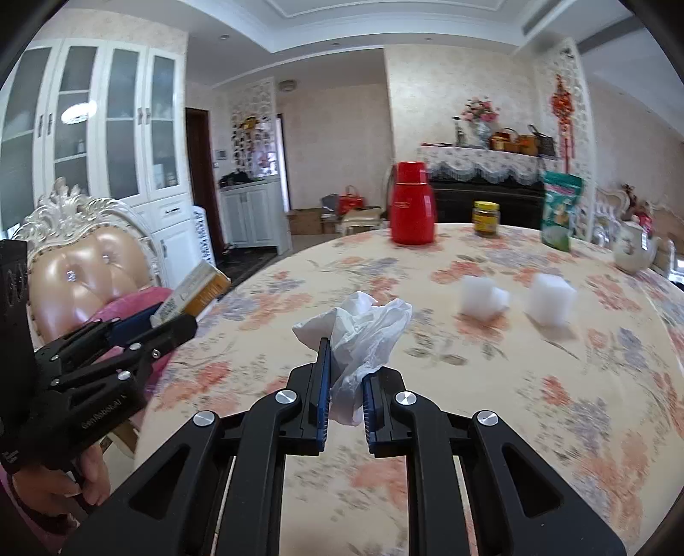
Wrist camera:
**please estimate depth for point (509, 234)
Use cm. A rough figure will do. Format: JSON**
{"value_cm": 79}

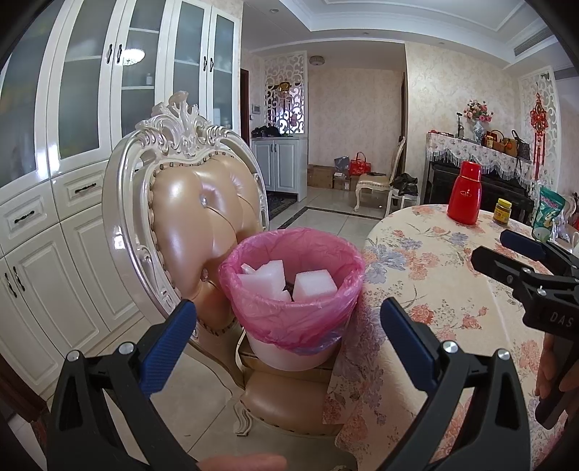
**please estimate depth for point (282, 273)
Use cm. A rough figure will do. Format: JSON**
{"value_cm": 41}

